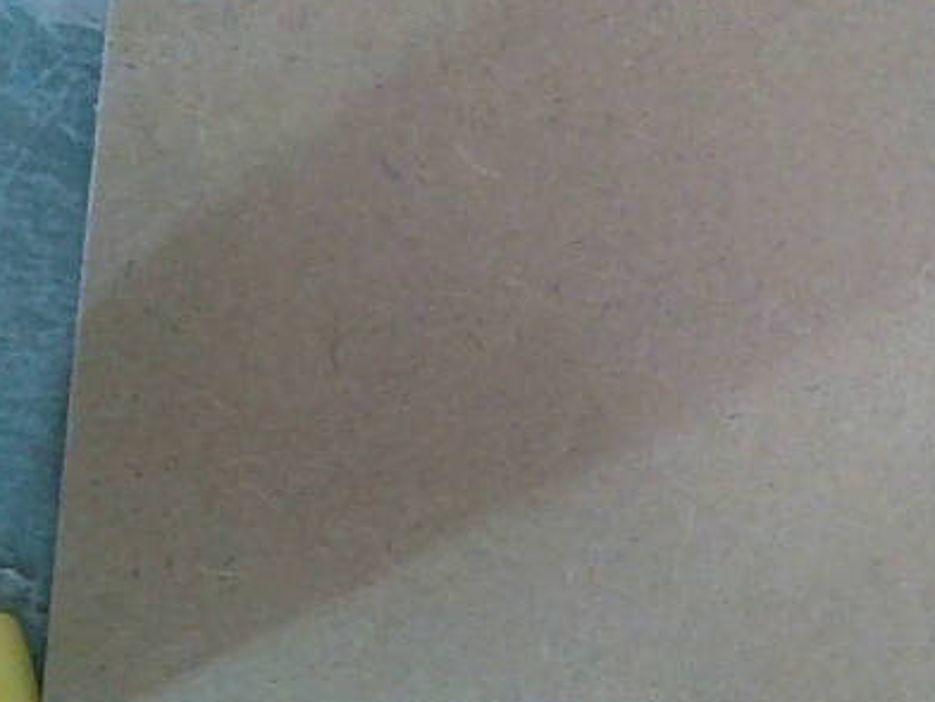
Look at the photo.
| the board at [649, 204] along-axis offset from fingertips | 0.03 meters |
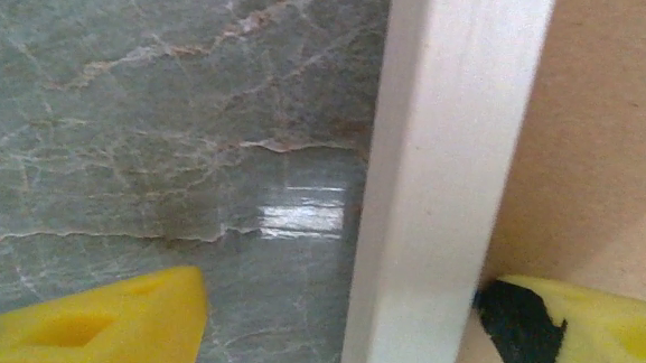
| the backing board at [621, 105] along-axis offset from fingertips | 0.02 meters |
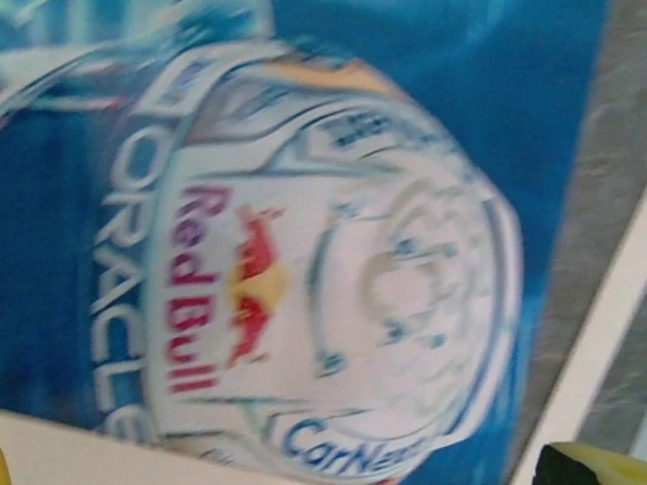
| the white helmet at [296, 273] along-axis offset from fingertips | 0.06 meters |
